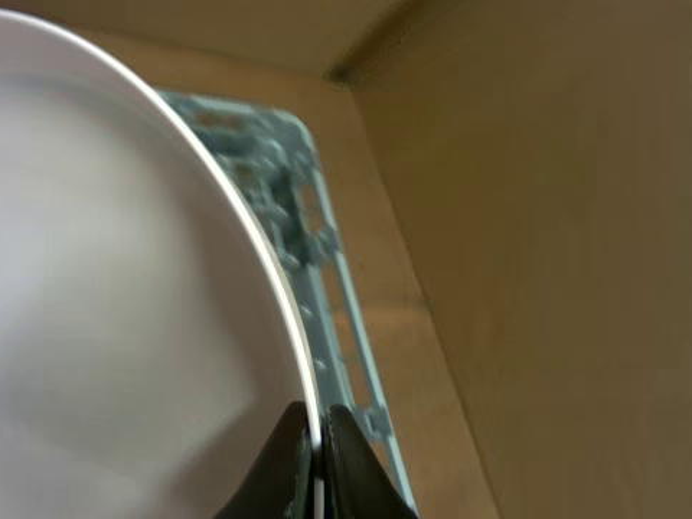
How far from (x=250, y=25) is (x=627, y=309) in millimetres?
557

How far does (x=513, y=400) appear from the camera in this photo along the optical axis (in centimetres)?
64.0

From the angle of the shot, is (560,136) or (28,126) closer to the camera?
(28,126)

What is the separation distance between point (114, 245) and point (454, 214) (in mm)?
606

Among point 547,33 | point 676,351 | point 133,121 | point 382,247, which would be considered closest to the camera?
point 133,121

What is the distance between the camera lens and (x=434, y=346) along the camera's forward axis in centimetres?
69.3

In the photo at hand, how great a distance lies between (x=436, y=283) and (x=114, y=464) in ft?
2.040

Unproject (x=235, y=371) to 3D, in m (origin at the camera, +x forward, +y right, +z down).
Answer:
(0.107, -0.026, 0.026)

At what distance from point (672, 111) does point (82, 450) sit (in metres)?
0.582

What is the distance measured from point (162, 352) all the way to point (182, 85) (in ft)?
1.703

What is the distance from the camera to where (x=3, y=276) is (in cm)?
10.7

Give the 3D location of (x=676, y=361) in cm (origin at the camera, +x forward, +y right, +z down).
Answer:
(51.2, 34.7, 10.7)

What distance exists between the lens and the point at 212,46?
1.910ft

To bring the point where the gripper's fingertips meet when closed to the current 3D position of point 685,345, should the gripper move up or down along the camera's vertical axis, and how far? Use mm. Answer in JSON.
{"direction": "down", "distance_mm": 55}

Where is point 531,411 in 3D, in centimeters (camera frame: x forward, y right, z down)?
(62.5, 24.1, 19.8)

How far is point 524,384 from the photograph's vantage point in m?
0.629

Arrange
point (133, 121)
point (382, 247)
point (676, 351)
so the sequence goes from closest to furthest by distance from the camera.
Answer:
point (133, 121)
point (676, 351)
point (382, 247)

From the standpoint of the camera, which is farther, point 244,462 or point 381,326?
point 381,326

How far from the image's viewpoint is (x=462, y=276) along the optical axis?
0.673 m

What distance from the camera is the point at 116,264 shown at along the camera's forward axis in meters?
0.107

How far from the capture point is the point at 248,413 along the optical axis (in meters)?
0.108

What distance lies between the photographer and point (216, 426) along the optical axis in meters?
0.108

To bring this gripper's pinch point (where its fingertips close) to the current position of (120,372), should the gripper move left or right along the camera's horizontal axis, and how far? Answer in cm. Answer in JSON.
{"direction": "left", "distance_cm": 4.8}

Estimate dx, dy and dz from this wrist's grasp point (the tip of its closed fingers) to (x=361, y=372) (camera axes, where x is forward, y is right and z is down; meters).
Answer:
(0.380, 0.021, 0.079)

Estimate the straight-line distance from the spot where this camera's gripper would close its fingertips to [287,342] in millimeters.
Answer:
19

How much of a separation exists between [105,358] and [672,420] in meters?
0.596

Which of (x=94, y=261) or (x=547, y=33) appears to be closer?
(x=94, y=261)
